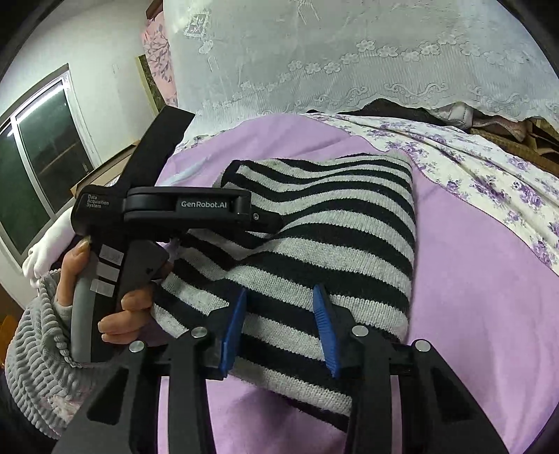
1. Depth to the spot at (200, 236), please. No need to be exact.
7 in.
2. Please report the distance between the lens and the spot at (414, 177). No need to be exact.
9 in.
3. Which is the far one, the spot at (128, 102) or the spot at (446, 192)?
The spot at (128, 102).
